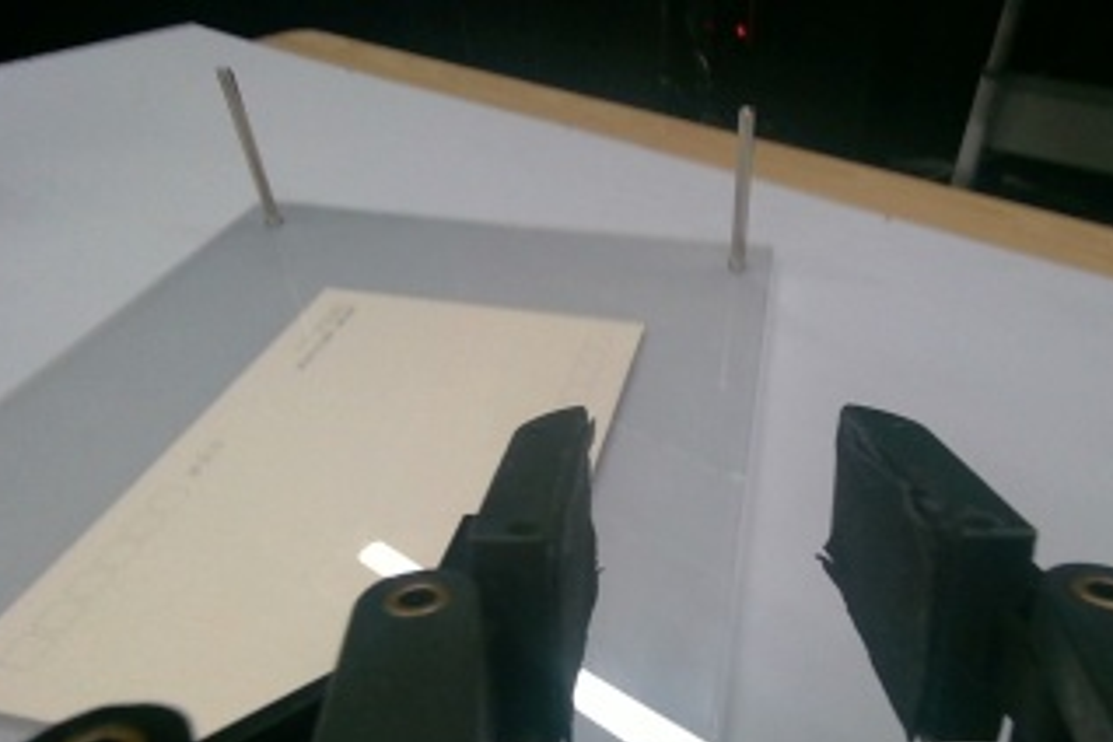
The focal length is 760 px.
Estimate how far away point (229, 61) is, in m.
0.545
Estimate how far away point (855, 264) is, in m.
0.341
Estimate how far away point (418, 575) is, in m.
0.071
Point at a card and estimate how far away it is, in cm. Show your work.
Pixel: (306, 491)
Opposite edges: (40, 719), (526, 313)
Apparent size = √((526 − 40)² + (719 − 313)²) = 633 px
Actual size ≈ 19.2 cm
Distance from the camera = focal length × actual size / apparent size = 760 × 19.2 / 633 = 23.1 cm
